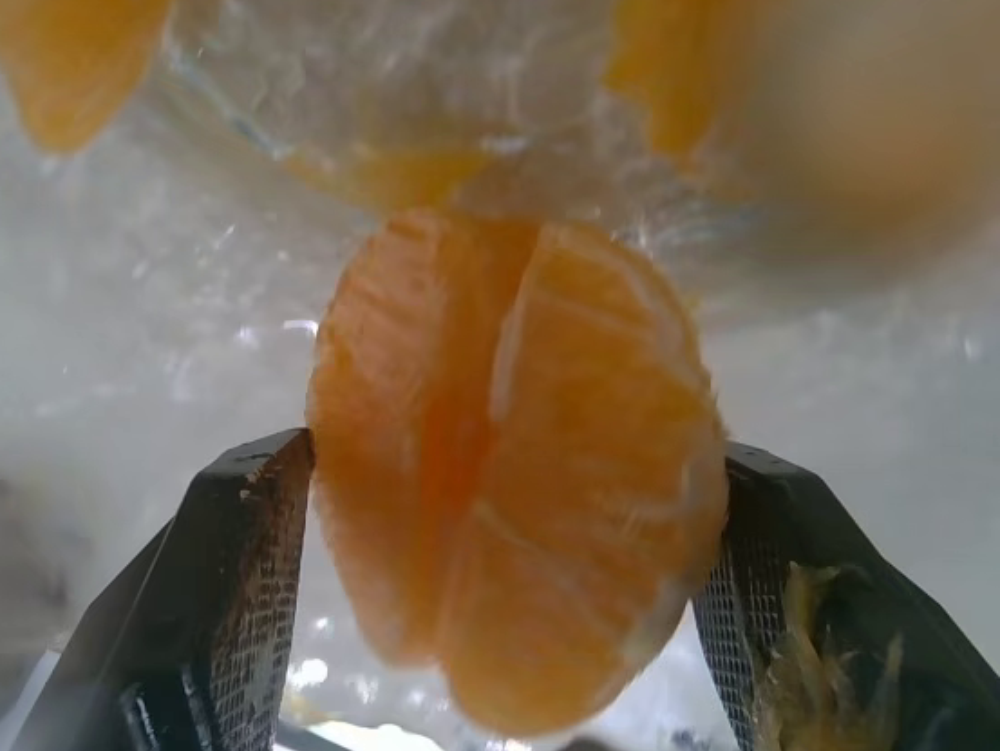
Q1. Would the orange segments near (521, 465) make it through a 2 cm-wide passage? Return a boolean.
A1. false

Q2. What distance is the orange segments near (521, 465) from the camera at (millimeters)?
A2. Looks like 78 mm.

